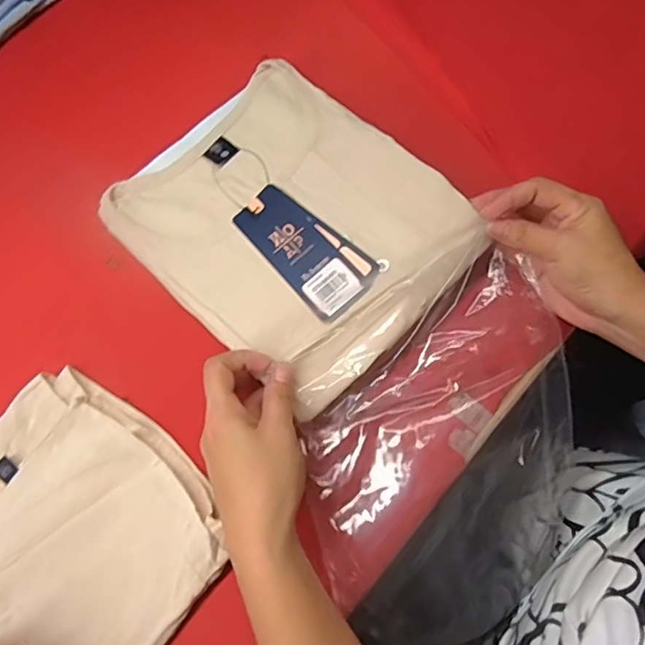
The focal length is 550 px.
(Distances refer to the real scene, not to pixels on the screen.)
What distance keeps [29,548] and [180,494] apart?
109 mm

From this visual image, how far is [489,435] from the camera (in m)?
0.408

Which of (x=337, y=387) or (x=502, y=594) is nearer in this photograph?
(x=337, y=387)

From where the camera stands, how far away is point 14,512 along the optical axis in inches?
15.32

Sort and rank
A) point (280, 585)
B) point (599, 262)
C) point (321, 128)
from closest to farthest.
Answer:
point (280, 585), point (599, 262), point (321, 128)

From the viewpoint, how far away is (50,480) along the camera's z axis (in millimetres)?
395

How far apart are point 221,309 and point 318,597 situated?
206mm

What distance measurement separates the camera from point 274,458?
33.1cm

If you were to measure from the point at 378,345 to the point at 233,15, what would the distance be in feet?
1.309

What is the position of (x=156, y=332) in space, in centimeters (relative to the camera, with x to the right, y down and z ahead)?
(-14.3, 0.9, 47.2)

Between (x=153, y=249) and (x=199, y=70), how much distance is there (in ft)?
0.814

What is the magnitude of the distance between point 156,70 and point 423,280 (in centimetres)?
38.2

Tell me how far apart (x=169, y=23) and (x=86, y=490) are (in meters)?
0.471

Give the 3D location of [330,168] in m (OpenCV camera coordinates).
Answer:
(0.006, -0.124, 0.443)

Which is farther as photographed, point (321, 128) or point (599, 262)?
point (321, 128)

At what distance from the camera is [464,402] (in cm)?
41.4

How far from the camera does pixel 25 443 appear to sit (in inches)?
16.01

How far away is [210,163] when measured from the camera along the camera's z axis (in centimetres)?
45.9

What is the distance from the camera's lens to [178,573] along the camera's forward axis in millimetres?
373

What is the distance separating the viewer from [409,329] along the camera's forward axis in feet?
1.299

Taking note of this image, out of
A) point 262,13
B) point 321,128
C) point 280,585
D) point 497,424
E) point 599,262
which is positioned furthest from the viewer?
point 262,13

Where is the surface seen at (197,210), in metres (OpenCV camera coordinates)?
(-0.101, -0.090, 0.444)

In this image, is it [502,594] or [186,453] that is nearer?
[186,453]
